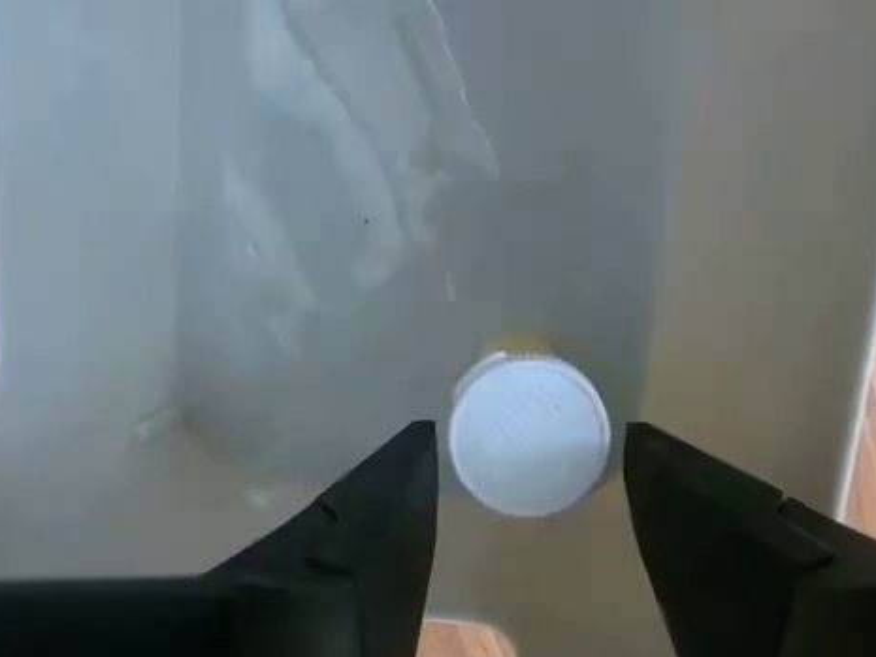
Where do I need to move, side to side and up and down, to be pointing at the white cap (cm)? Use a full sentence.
The planar move that aligns the end effector with the white cap is 0.2 cm left and 0.4 cm up.

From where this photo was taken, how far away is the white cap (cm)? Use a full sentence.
The white cap sits 10.4 cm from the camera.

